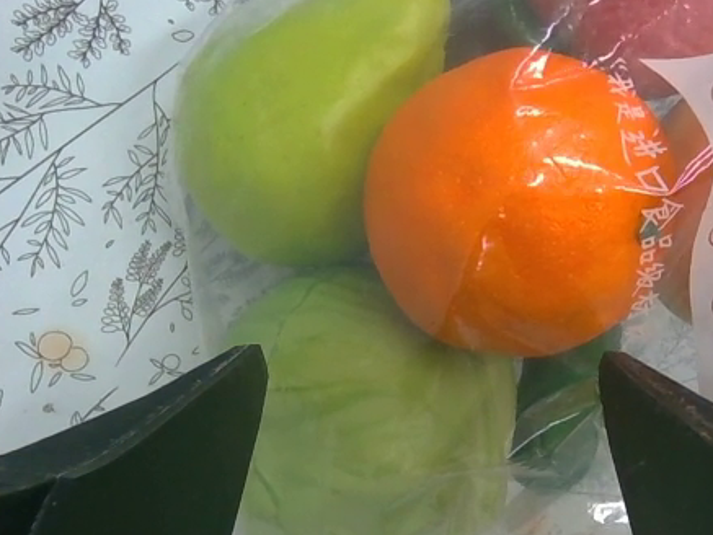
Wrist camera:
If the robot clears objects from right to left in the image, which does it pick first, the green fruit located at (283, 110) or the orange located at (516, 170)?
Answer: the orange
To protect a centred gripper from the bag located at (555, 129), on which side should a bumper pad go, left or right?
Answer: right
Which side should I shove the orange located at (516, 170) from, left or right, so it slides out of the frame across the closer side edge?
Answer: left
